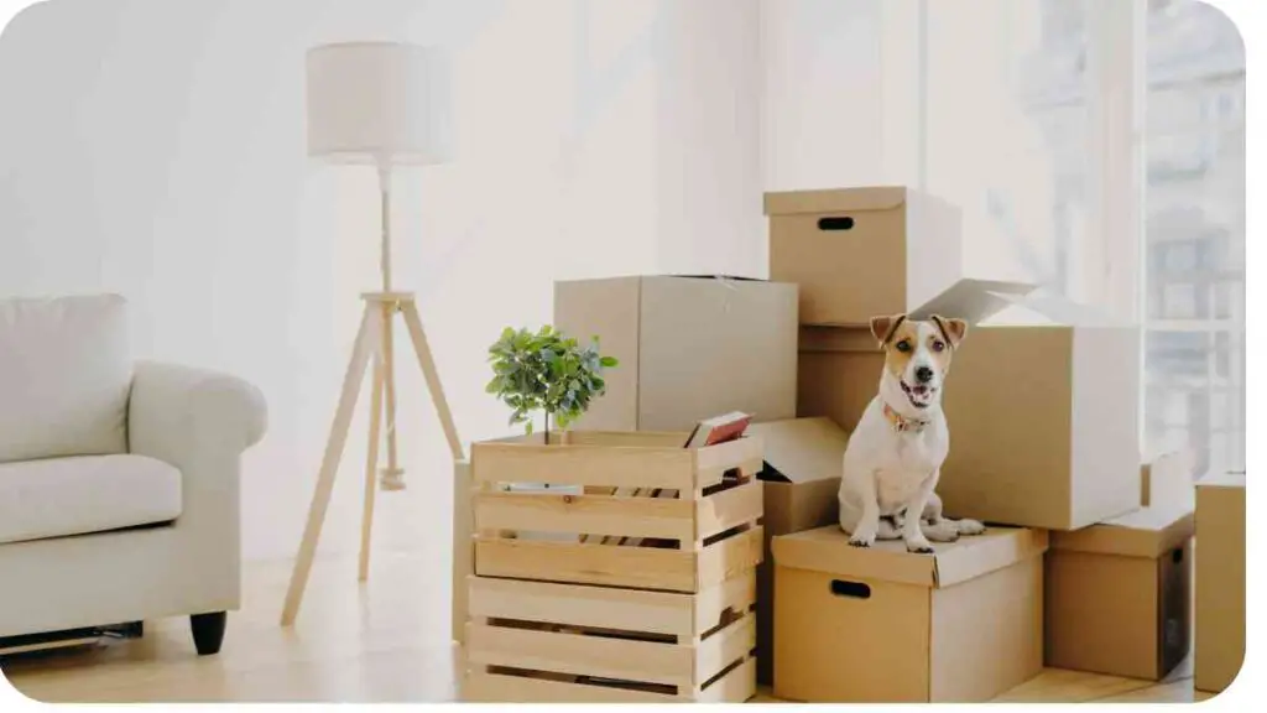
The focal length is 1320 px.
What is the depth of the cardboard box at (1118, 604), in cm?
255.1
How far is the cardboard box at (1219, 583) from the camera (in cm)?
235.9
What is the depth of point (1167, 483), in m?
2.875
